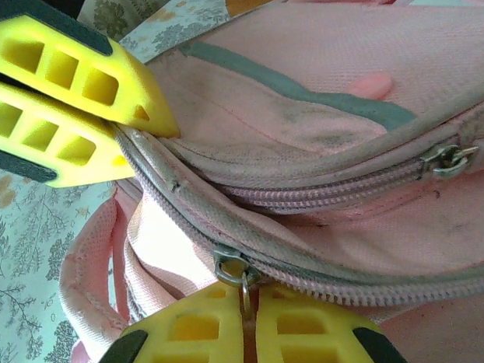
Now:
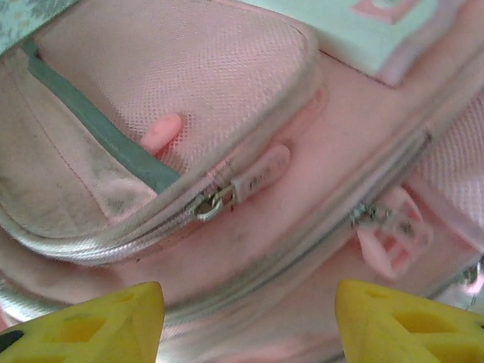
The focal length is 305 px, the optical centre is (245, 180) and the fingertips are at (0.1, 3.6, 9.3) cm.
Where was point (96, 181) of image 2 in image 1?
[289, 126]
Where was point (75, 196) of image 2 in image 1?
[258, 143]
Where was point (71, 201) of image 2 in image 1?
[257, 144]
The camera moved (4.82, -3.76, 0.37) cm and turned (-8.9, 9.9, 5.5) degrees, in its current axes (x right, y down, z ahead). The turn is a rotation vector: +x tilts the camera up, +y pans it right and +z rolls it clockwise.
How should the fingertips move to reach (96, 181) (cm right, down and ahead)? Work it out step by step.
Same point in image 1: (289, 126)
Lens distortion: small
With the camera's turn undone = (289, 126) rotated by (8.9, -9.9, -5.5) degrees = (229, 74)
Shift in x = 229 - 96 = 133 px
Pixels from centre = 229 - 245 = -16 px
Depth = (focal length × move right - pixels from centre × move ahead) / shift = (305 × 4.82 - (-16) × 0.37) / 133 = (1470.1 - (-5.92)) / 133 = 1476.02 / 133 = 11.1 cm
Right of the camera = (x - centre x) × depth / focal length = (96 - 245) × 11.1 / 305 = -5.4 cm
Down from the camera = (y - centre y) × depth / focal length = (181 - 180) × 11.1 / 305 = 0.0 cm
Offset = (right, down, depth) - fingertips = (-5.4, 0.0, 11.1) - (0.1, 3.6, 9.3) = (-5.5, -3.6, 1.8) cm
Between the fingers? no
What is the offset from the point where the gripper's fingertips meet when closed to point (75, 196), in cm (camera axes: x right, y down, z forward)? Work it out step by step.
Same point in image 1: (258, 143)
Lens distortion: small
With the camera's turn undone = (258, 143) rotated by (8.9, -9.9, -5.5) degrees = (198, 94)
Shift in x = 198 - 75 = 123 px
Pixels from centre = 198 - 245 = -47 px
Depth = (focal length × move right - pixels from centre × move ahead) / shift = (305 × 4.82 - (-47) × 0.37) / 123 = (1470.1 - (-17.39)) / 123 = 1487.49 / 123 = 12.1 cm
Right of the camera = (x - centre x) × depth / focal length = (75 - 245) × 12.1 / 305 = -6.7 cm
Down from the camera = (y - centre y) × depth / focal length = (196 - 180) × 12.1 / 305 = 0.6 cm
Offset = (right, down, depth) - fingertips = (-6.7, 0.6, 12.1) - (0.1, 3.6, 9.3) = (-6.8, -3.0, 2.8) cm
Between the fingers? no
